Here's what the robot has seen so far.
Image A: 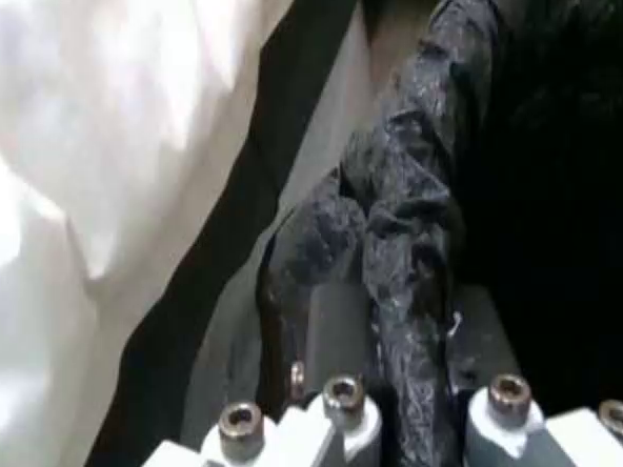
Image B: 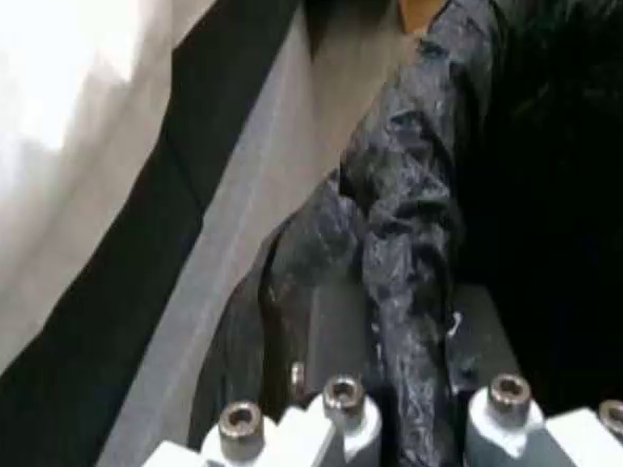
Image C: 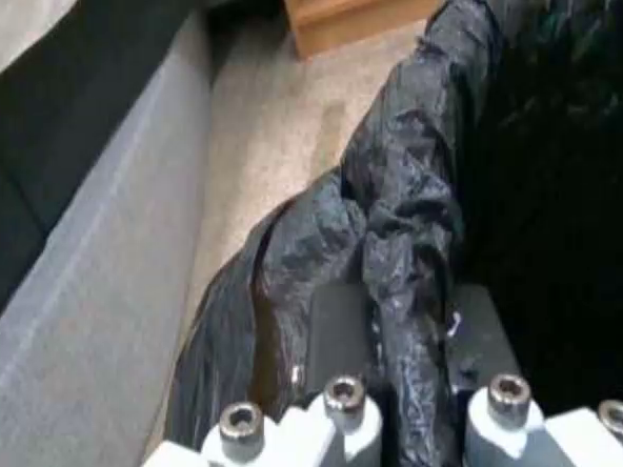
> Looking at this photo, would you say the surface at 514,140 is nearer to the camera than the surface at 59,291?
yes
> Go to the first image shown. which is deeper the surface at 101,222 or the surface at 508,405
the surface at 101,222
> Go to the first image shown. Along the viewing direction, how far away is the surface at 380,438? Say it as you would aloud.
nine centimetres
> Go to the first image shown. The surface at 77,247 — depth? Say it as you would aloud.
twenty-four centimetres
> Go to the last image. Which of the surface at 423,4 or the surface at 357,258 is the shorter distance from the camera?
the surface at 357,258
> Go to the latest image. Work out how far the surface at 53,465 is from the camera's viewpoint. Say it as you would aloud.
forty-four centimetres
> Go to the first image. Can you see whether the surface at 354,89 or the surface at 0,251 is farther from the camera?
the surface at 354,89
